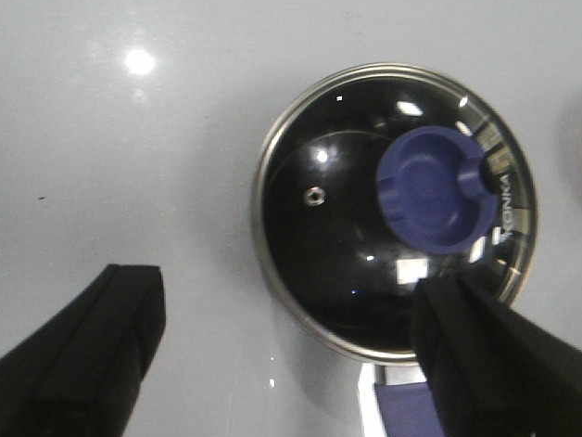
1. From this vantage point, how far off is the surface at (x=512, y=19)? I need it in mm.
403 mm
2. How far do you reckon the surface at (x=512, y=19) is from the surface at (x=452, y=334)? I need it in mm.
407 mm
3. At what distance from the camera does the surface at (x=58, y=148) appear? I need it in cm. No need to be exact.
33 cm
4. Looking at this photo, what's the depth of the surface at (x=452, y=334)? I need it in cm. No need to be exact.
9 cm
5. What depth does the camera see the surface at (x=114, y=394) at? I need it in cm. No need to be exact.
8 cm
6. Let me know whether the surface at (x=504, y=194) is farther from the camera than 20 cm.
Yes
